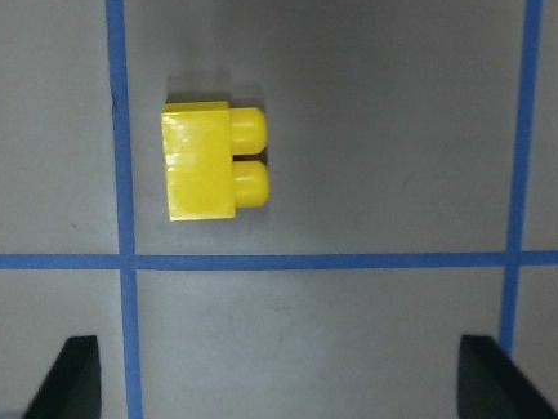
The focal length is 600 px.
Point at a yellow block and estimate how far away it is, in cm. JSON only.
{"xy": [202, 133], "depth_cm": 32.3}
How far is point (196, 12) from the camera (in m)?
0.34
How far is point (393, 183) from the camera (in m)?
0.36
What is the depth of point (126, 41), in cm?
34.2
